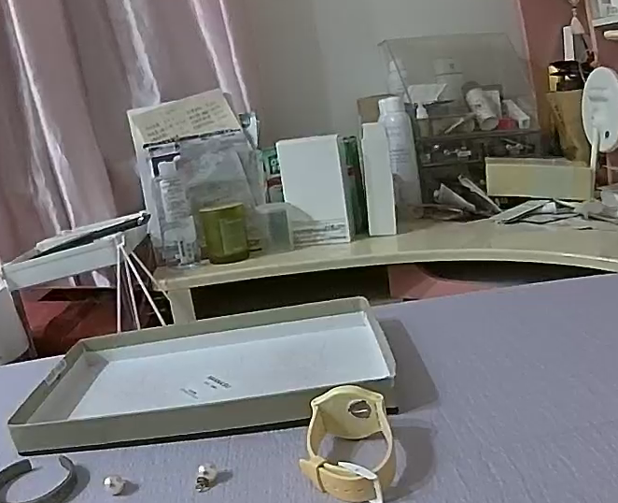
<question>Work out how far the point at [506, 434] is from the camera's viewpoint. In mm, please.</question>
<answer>339 mm.</answer>
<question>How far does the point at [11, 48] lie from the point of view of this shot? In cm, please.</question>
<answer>114.1 cm.</answer>
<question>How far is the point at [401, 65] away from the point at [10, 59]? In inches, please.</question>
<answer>34.7 in.</answer>
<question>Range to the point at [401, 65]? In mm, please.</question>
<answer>1265 mm.</answer>
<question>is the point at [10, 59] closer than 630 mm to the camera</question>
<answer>No.</answer>
